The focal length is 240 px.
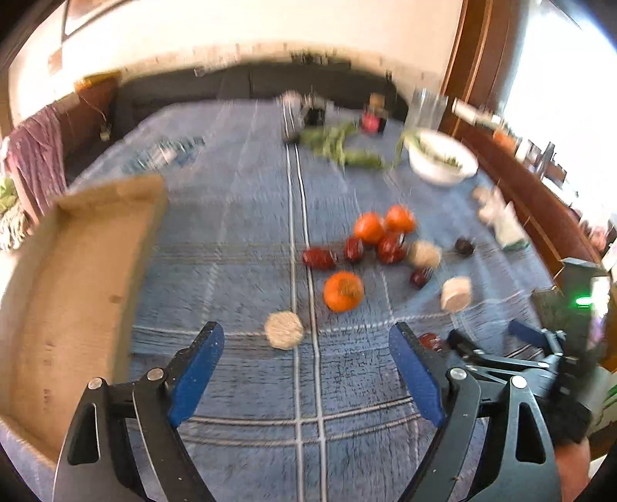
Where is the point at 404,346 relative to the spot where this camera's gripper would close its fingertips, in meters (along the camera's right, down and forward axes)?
(0.042, 0.002, -0.040)

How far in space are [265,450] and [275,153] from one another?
376mm

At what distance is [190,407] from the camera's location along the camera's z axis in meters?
0.064

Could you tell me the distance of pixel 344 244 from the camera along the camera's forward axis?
0.239 m

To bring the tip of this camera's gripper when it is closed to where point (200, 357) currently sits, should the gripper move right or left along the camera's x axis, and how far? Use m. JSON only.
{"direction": "left", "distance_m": 0.043}

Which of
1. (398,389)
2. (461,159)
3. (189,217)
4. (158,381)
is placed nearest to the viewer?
(158,381)

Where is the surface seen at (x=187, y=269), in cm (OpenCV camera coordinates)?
(-10.8, 0.9, 19.6)

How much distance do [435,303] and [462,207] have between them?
0.226m

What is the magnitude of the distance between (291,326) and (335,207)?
164 millimetres

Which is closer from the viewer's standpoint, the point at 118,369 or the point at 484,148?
the point at 118,369

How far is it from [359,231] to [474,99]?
1190 millimetres

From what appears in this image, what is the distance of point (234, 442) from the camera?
113 millimetres

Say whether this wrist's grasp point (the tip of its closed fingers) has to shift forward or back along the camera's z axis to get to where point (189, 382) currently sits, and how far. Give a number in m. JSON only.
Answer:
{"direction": "back", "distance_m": 0.061}

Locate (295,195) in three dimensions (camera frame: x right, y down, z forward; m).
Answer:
(-0.014, -0.078, 0.281)

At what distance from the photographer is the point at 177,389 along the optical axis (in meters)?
0.061

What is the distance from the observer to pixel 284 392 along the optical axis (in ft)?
0.468

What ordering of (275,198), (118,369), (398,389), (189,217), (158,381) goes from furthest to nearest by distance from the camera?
(275,198) → (189,217) → (398,389) → (118,369) → (158,381)

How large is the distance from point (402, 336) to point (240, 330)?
11.9 centimetres

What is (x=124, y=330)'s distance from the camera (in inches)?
5.11

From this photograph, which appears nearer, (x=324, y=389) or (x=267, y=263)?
(x=324, y=389)

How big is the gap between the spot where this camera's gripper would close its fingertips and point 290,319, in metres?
0.036

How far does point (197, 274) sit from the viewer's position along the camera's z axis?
19.4 cm

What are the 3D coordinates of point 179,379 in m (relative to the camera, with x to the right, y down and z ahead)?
(-0.044, 0.041, 0.066)

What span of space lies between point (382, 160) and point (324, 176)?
5.72 inches

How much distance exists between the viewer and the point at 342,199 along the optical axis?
0.287 meters

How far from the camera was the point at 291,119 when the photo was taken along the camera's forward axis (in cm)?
48.1

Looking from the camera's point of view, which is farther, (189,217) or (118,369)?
(189,217)
